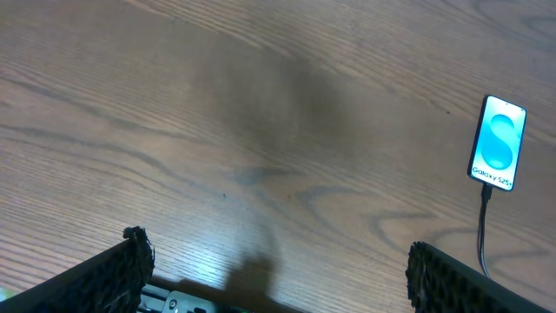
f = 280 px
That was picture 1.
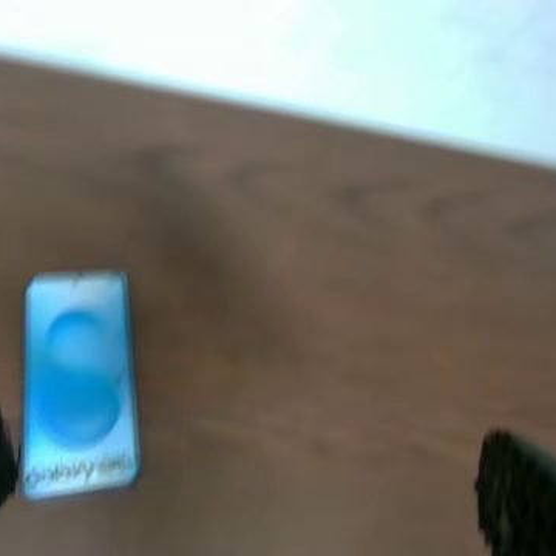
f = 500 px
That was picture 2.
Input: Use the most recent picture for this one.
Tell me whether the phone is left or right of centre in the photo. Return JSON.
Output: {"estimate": "left"}
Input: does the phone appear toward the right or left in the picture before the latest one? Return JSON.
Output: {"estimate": "right"}
